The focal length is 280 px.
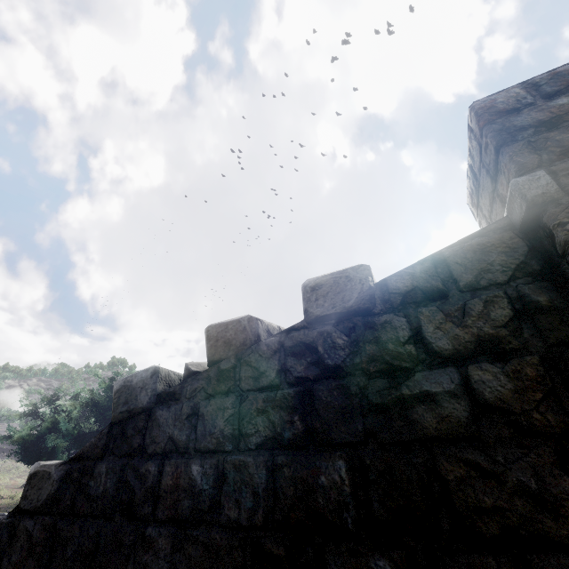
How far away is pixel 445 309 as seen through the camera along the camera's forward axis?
212cm

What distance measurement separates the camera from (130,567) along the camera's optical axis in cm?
229

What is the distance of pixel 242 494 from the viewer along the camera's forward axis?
2168 mm

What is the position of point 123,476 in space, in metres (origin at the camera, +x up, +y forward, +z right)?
(-1.86, 2.75, -1.56)

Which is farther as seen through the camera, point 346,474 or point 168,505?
point 168,505

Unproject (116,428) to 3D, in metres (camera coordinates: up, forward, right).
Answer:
(-1.57, 3.09, -1.83)

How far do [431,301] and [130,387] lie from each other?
10.5 feet

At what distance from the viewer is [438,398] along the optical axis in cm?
188

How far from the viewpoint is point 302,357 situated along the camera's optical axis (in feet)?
8.12

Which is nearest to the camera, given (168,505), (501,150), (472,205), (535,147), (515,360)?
(515,360)

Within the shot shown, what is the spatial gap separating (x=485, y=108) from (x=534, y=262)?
4.83 feet

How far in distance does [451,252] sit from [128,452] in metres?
3.56

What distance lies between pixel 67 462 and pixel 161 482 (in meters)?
1.47

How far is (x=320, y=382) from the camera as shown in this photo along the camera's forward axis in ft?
7.54

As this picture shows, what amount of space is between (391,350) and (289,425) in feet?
3.25

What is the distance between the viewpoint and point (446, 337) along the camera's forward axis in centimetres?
204

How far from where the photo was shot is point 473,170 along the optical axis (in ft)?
9.73

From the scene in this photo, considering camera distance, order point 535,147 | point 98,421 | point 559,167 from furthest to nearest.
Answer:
point 98,421 > point 535,147 > point 559,167

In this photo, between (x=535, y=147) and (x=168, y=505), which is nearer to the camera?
(x=535, y=147)

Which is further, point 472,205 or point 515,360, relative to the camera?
point 472,205

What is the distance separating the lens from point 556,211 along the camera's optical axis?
6.02 feet

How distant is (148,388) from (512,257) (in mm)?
3557

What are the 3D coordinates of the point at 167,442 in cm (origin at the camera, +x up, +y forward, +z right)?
(-150, 270, -111)
